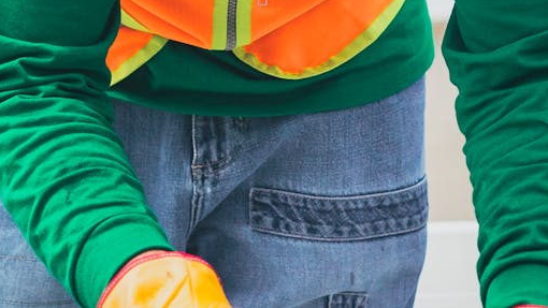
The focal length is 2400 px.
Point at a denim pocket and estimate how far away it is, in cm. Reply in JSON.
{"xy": [340, 214], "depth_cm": 230.5}
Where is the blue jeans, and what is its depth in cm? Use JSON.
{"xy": [263, 204], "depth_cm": 230.2}
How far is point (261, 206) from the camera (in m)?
2.302
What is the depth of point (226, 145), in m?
2.258
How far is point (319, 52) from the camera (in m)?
2.247
